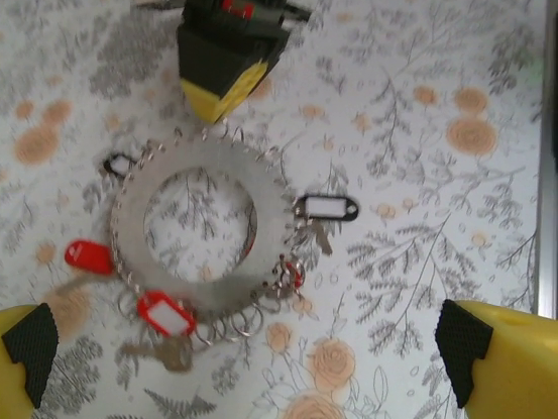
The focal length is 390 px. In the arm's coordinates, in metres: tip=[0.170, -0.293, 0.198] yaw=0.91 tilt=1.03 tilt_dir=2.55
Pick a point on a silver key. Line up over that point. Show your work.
Silver key: at (173, 352)
Spot straight below the gripper: (279, 388)
Error right in the picture ~ -0.072 m
Error up in the picture ~ 0.023 m
Picture right, in the arm's axes = (cos(yaw), sin(yaw)) = (cos(0.91), sin(0.91)) = (0.614, 0.790)
Picture up, in the arm's axes = (-sin(yaw), cos(yaw)) = (-0.790, 0.614)
Move = error right * picture right + error up * picture up = -0.072 * (0.614, 0.790) + 0.023 * (-0.790, 0.614) = (-0.062, -0.043) m
Goal = tip + move = (0.170, -0.293) + (-0.062, -0.043) = (0.108, -0.336) m
Distance to move = sqrt((-0.062)**2 + (-0.043)**2) = 0.075 m
Lined up already (within 0.02 m)? 0.075 >= 0.02, so no
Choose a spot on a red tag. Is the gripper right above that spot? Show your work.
Red tag: at (90, 256)
Spot straight below the gripper: (279, 388)
Error right in the picture ~ -0.142 m
Error up in the picture ~ 0.093 m
Picture right, in the arm's axes = (cos(yaw), sin(yaw)) = (cos(0.91), sin(0.91)) = (0.614, 0.790)
Picture up, in the arm's axes = (-sin(yaw), cos(yaw)) = (-0.790, 0.614)
Move = error right * picture right + error up * picture up = -0.142 * (0.614, 0.790) + 0.093 * (-0.790, 0.614) = (-0.161, -0.055) m
Goal = tip + move = (0.170, -0.293) + (-0.161, -0.055) = (0.009, -0.348) m
Distance to move = sqrt((-0.161)**2 + (-0.055)**2) = 0.170 m
Lined up (within 0.02 m)? 0.170 >= 0.02, so no
